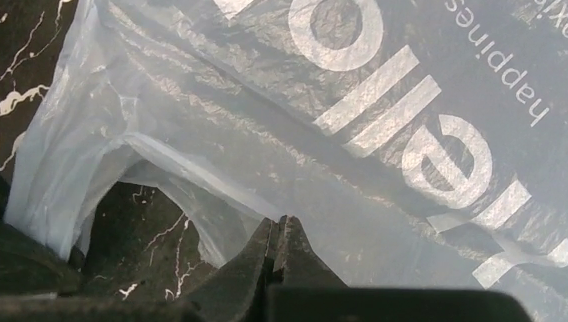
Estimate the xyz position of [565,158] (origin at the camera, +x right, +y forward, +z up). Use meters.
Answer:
(0.167, 0.249, 0.002)

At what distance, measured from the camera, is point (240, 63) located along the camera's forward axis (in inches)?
9.77

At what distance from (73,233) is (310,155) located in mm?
135

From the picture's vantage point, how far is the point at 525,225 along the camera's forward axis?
0.242 meters

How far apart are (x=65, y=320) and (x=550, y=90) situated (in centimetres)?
28.8

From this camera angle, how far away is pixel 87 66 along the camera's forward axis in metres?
0.230

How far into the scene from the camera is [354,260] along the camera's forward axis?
0.246 meters

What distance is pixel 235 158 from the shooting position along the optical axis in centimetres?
24.2

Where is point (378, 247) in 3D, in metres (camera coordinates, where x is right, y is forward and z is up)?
(0.055, 0.247, -0.050)

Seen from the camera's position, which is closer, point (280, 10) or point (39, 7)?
point (280, 10)

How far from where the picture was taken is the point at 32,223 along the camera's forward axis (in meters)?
0.225

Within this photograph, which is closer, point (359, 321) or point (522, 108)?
point (359, 321)

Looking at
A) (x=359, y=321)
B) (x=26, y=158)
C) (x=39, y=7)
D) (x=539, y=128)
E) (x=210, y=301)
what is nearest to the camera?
(x=359, y=321)

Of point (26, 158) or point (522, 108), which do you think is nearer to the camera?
point (26, 158)

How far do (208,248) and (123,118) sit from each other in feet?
0.305

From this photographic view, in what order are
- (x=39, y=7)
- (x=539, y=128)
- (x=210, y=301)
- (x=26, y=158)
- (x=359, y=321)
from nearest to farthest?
(x=359, y=321) < (x=210, y=301) < (x=26, y=158) < (x=539, y=128) < (x=39, y=7)

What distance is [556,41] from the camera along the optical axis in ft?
0.841

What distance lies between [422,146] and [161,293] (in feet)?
0.620

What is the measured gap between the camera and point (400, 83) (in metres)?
0.254

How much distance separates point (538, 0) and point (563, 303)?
181 mm

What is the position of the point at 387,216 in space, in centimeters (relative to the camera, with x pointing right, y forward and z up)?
(6.0, 24.8, -3.2)

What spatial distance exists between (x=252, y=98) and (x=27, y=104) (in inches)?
6.95

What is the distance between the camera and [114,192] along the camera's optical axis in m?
0.296
